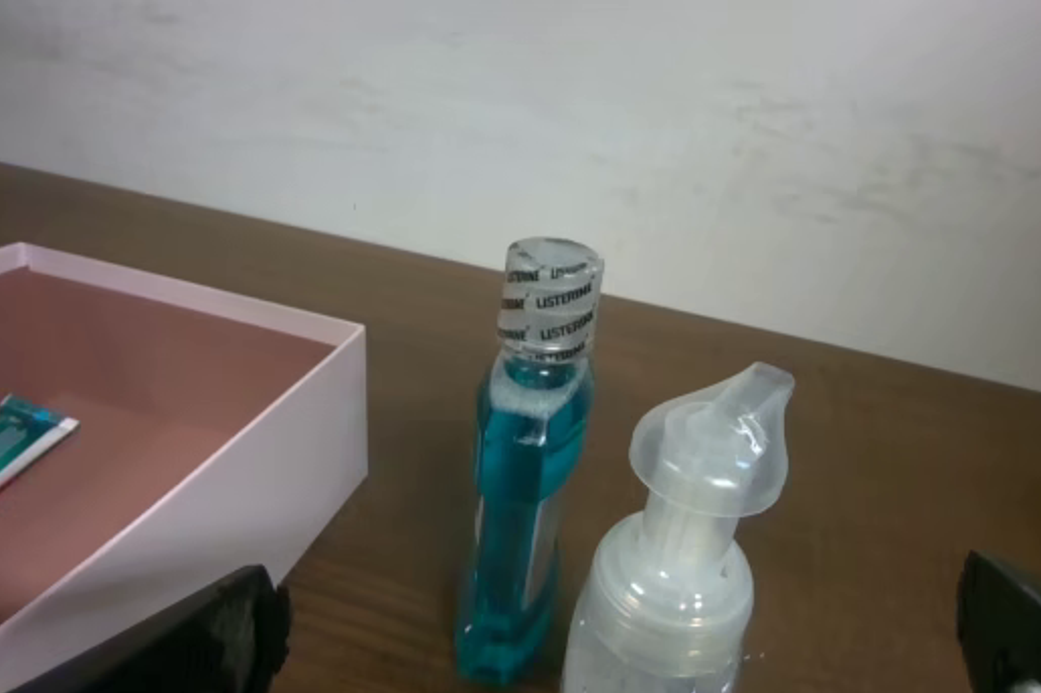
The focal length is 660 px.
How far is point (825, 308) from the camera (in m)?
0.594
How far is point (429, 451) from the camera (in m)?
0.386
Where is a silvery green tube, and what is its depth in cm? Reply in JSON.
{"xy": [25, 431], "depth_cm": 32.5}
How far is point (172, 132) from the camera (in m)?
0.631
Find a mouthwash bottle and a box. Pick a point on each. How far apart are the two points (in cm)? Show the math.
Mouthwash bottle: at (538, 386), depth ≈ 20.9 cm
Box: at (201, 477), depth ≈ 21.8 cm
Difference in the image plane ≈ 11.8 cm
Depth difference = 21.8 - 20.9 = 0.9 cm
Distance = √(difference in the image plane² + depth difference²) = √(11.8² + 0.9²) = 11.8 cm
